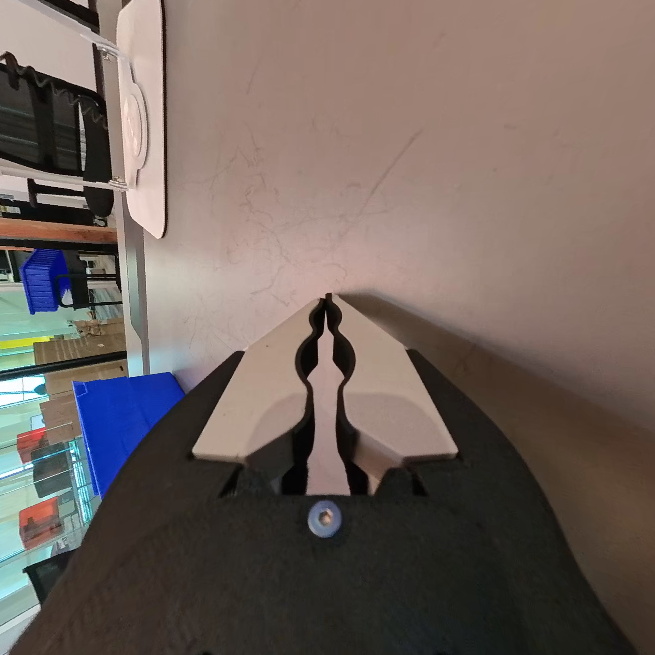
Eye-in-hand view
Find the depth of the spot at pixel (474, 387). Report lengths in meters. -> Around 0.107 meters.
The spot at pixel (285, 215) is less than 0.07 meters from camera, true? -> Nope.
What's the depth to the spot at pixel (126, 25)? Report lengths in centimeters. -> Around 30.7 centimeters.
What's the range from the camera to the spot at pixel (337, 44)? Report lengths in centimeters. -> Around 12.8 centimeters.
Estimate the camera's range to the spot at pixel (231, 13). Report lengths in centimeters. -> Around 17.9 centimeters.
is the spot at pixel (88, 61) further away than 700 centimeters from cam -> Nope.
